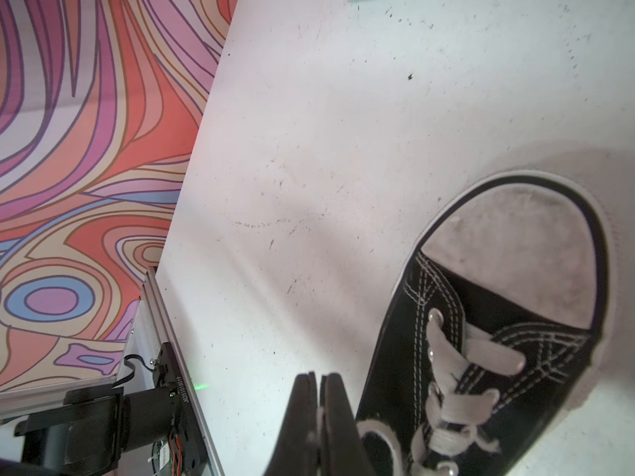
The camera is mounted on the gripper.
Input: the depth at the point at <568, 381> in m? Reply in plain English.
Output: Maybe 0.10 metres.
Input: The point at <434, 15> is less than 0.5 metres from camera, true?
Output: Yes
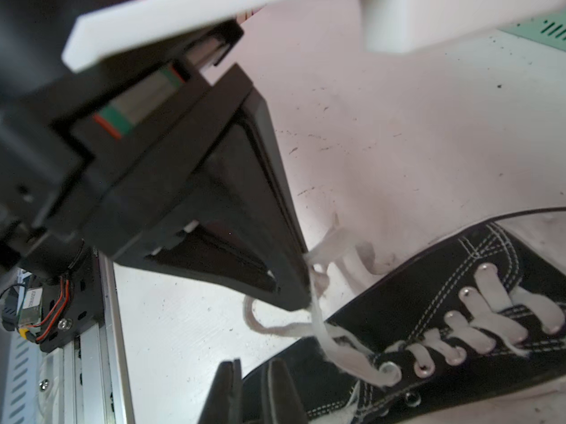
Input: the depth at the point at <329, 179> in m? Reply in plain English.
Output: Maybe 0.30 metres.
Input: The point at <561, 383> is less than 0.1 metres from camera, true?
Output: No
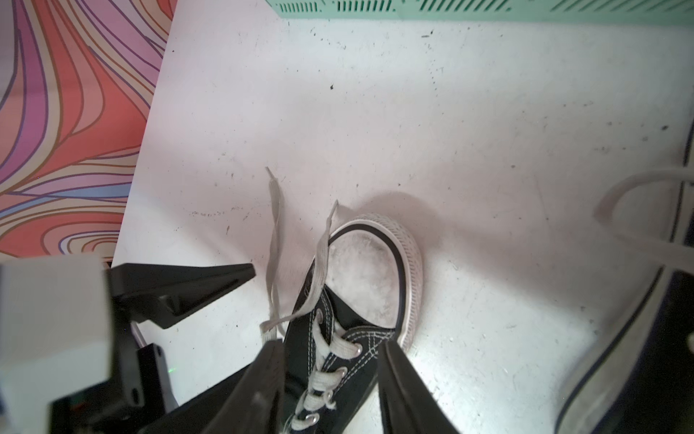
Input: the depth at the point at <87, 32> in m? Reply in plain English.
Output: Maybe 0.41 metres.
Input: The point at <253, 146> is less than 0.37 metres from camera, true?
Output: Yes
